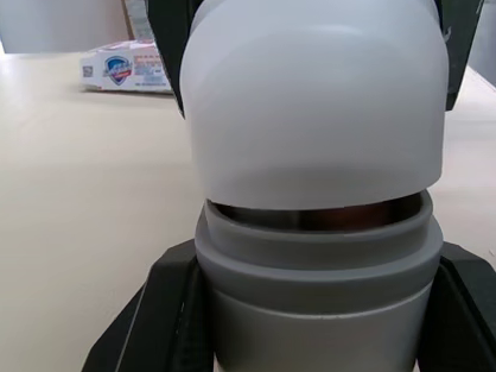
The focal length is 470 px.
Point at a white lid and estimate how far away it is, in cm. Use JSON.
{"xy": [316, 83], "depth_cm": 6.1}
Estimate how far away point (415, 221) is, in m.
0.068
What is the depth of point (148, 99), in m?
0.399
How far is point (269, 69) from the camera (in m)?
0.061
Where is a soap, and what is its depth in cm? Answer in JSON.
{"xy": [132, 67], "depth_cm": 41.0}
